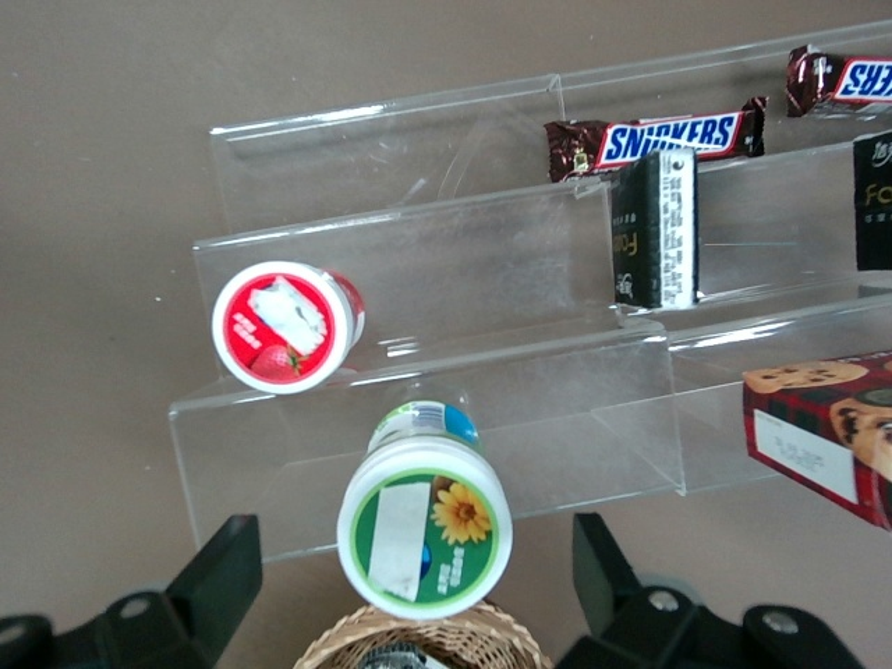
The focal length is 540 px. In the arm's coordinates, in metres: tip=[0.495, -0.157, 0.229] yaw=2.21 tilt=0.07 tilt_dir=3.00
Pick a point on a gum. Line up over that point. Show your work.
Gum: at (424, 526)
Spot straight below the gripper: (419, 514)
Offset right in the image ≈ 0.001 m
Offset up in the image ≈ -0.004 m
Image right, in the arm's axes = (cos(yaw), sin(yaw)) = (cos(2.21), sin(2.21)) = (-0.597, 0.803)
Image up, in the arm's axes = (-sin(yaw), cos(yaw)) = (-0.803, -0.597)
Move = offset right × image right + offset up × image up = 0.001 × (-0.597, 0.803) + (-0.004) × (-0.803, -0.597) = (0.003, 0.003) m
New position = tip + move = (0.495, -0.157) + (0.003, 0.003) = (0.498, -0.154) m
Distance to move = √(0.003² + 0.003²) = 0.004 m
Lined up before moving (within 0.02 m)? 0.004 < 0.02, so yes
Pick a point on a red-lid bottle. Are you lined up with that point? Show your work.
Red-lid bottle: at (286, 326)
Spot straight below the gripper: (419, 514)
Offset right in the image ≈ -0.053 m
Offset up in the image ≈ 0.052 m
Image right, in the arm's axes = (cos(yaw), sin(yaw)) = (cos(2.21), sin(2.21)) = (-0.597, 0.803)
Image up, in the arm's axes = (-sin(yaw), cos(yaw)) = (-0.803, -0.597)
Move = offset right × image right + offset up × image up = -0.053 × (-0.597, 0.803) + 0.052 × (-0.803, -0.597) = (-0.010, -0.074) m
New position = tip + move = (0.495, -0.157) + (-0.010, -0.074) = (0.485, -0.231) m
Distance to move = √((-0.010)² + (-0.074)²) = 0.075 m
Lined up (within 0.02 m)? 0.075 ≥ 0.02, so no
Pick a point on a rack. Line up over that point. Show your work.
Rack: at (460, 363)
Spot straight below the gripper: (419, 514)
Offset right in the image ≈ 0.018 m
Offset up in the image ≈ 0.033 m
Image right, in the arm's axes = (cos(yaw), sin(yaw)) = (cos(2.21), sin(2.21)) = (-0.597, 0.803)
Image up, in the arm's axes = (-sin(yaw), cos(yaw)) = (-0.803, -0.597)
Move = offset right × image right + offset up × image up = 0.018 × (-0.597, 0.803) + 0.033 × (-0.803, -0.597) = (-0.037, -0.005) m
New position = tip + move = (0.495, -0.157) + (-0.037, -0.005) = (0.458, -0.162) m
Distance to move = √((-0.037)² + (-0.005)²) = 0.037 m
Lined up before moving (within 0.02 m)? 0.037 ≥ 0.02, so no
